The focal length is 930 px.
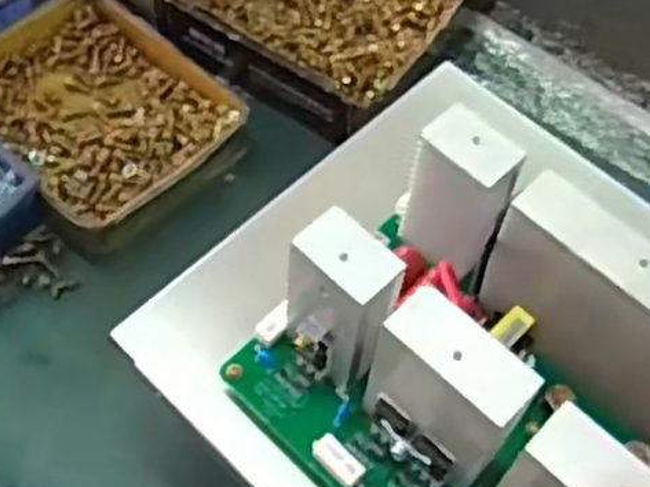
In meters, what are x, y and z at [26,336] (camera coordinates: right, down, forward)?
(-0.180, 0.056, 0.562)

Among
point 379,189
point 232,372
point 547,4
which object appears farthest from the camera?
point 547,4

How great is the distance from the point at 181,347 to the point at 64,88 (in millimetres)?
291

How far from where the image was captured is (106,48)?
0.669 m

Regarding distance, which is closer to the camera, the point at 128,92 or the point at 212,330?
the point at 212,330

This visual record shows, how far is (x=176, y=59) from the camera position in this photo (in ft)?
2.136

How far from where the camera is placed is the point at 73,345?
554mm

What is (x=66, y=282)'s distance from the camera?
584 millimetres

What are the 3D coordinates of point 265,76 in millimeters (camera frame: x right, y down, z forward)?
(-42, -118, 656)

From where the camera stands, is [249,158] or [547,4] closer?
[249,158]

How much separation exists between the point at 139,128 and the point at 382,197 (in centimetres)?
21.3

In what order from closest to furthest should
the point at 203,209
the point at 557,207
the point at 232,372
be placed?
the point at 557,207 < the point at 232,372 < the point at 203,209

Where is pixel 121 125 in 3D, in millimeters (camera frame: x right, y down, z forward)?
(-139, -81, 634)

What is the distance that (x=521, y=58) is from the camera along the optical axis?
27.55 inches

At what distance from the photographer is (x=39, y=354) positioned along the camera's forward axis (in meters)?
0.552

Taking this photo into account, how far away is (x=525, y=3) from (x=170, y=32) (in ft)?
0.923

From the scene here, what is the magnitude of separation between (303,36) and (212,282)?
0.943 feet

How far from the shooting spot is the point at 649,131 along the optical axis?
0.659 m

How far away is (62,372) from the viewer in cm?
54.4

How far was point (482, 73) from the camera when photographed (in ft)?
2.259

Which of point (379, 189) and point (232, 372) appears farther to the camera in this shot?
point (379, 189)

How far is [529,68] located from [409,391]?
0.378 metres

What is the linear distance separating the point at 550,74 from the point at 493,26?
5.9cm
